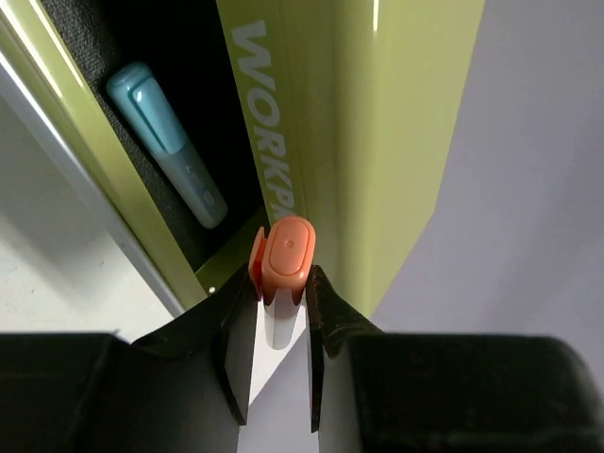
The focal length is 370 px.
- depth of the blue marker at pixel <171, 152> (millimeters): 201
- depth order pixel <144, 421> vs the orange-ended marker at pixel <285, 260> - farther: orange-ended marker at pixel <285, 260>
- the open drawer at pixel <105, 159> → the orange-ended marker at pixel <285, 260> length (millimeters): 72
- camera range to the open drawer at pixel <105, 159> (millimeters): 128
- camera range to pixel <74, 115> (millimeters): 114
